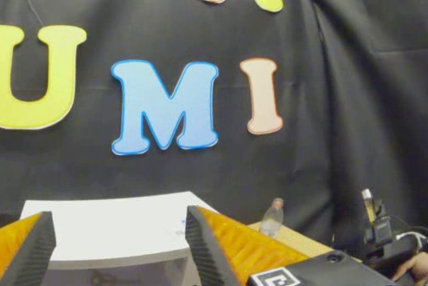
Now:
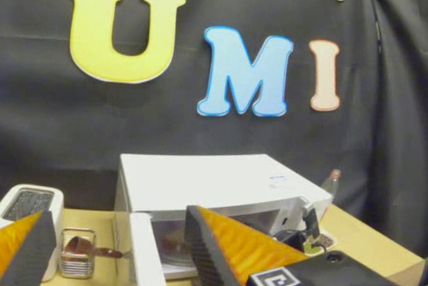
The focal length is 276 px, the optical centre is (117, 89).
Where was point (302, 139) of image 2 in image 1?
[241, 167]
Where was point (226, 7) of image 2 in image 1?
[138, 37]
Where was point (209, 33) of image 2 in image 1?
[117, 68]
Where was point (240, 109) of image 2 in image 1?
[162, 145]
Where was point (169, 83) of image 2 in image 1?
[79, 125]
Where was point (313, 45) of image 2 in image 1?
[244, 65]
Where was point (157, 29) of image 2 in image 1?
[57, 70]
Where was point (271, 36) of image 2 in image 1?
[191, 63]
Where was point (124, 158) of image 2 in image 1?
[29, 205]
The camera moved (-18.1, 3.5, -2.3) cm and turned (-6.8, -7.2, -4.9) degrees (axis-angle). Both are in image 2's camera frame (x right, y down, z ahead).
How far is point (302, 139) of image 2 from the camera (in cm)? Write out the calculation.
Match in image 1: (241, 167)
Lens distortion: too large to triangulate
Depth by eye: about 88.2 cm
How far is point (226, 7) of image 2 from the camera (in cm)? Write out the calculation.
Match in image 1: (138, 37)
Lens distortion: too large to triangulate
Depth by eye: about 84.0 cm
